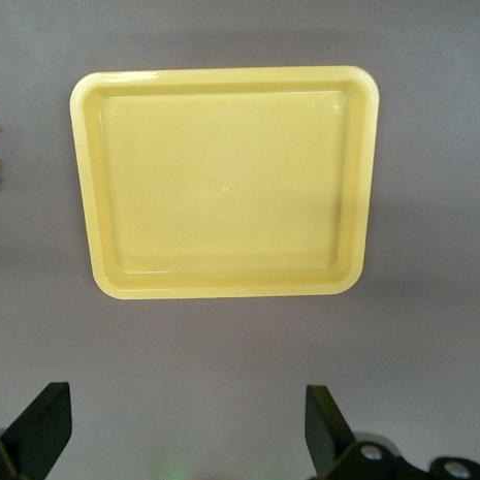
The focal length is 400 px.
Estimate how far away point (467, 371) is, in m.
0.572
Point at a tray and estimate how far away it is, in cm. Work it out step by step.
Location: (227, 286)
Endpoints: (80, 187), (372, 178)
Apparent size = √((372 − 80)² + (187 − 178)²) = 292 px
Real size ≈ 33.5 cm
Depth = focal length × real size ÷ apparent size = 400 × 33.5 ÷ 292 = 45.9 cm
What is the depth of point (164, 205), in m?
0.493
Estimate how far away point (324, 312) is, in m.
0.541
